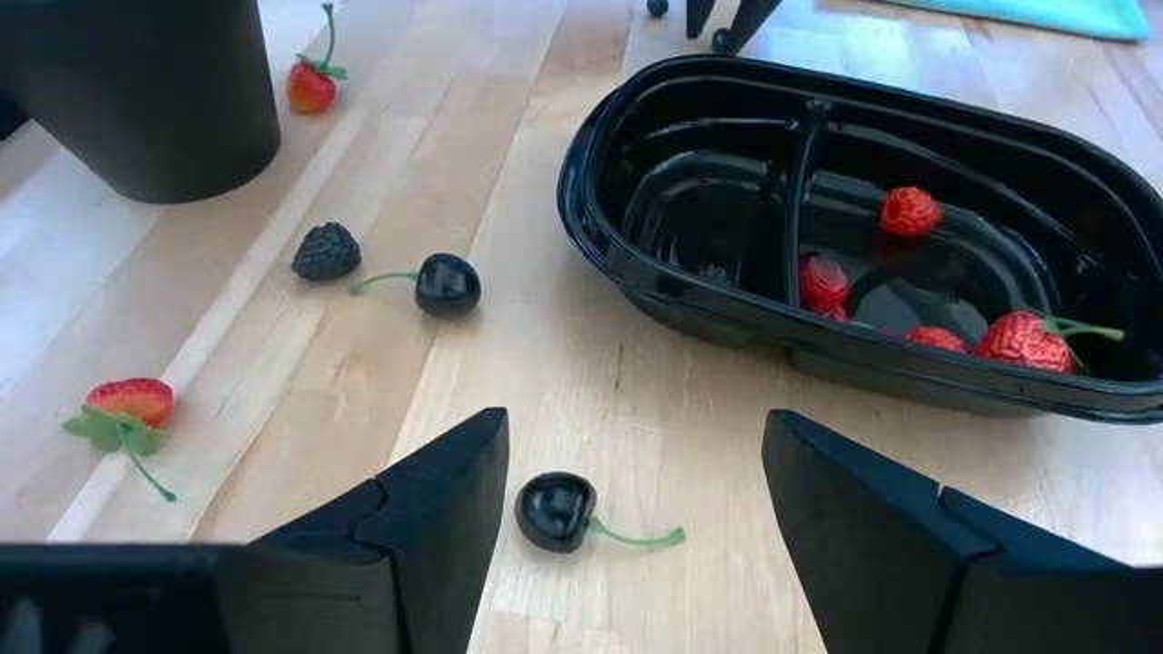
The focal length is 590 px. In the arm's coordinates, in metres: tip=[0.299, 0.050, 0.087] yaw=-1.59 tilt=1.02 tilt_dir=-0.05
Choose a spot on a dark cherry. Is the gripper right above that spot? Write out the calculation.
Dark cherry: at (555, 509)
Going straight down, the gripper lands at: (600, 583)
Gap right in the picture ≈ -0.015 m
Gap up in the picture ≈ 0.016 m
Picture right, in the arm's axes = (cos(yaw), sin(yaw)) = (cos(-1.59), sin(-1.59)) = (-0.019, -1.000)
Picture up, in the arm's axes = (-sin(yaw), cos(yaw)) = (1.000, -0.019)
Move = gap right × picture right + gap up × picture up = -0.015 × (-0.019, -1.000) + 0.016 × (1.000, -0.019) = (0.016, 0.015) m
Goal = tip + move = (0.299, 0.050) + (0.016, 0.015) = (0.315, 0.065) m
Distance to move = √(0.016² + 0.015²) = 0.022 m
Lined up (within 0.02 m)? 0.022 ≥ 0.02, so no
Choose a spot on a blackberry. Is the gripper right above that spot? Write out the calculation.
Blackberry: at (324, 251)
Going straight down, the gripper lands at: (600, 583)
Gap right in the picture ≈ -0.113 m
Gap up in the picture ≈ 0.120 m
Picture right, in the arm's axes = (cos(yaw), sin(yaw)) = (cos(-1.59), sin(-1.59)) = (-0.019, -1.000)
Picture up, in the arm's axes = (-sin(yaw), cos(yaw)) = (1.000, -0.019)
Move = gap right × picture right + gap up × picture up = -0.113 × (-0.019, -1.000) + 0.120 × (1.000, -0.019) = (0.122, 0.111) m
Goal = tip + move = (0.299, 0.050) + (0.122, 0.111) = (0.421, 0.161) m
Distance to move = √(0.122² + 0.111²) = 0.165 m
Lined up (within 0.02 m)? 0.165 ≥ 0.02, so no
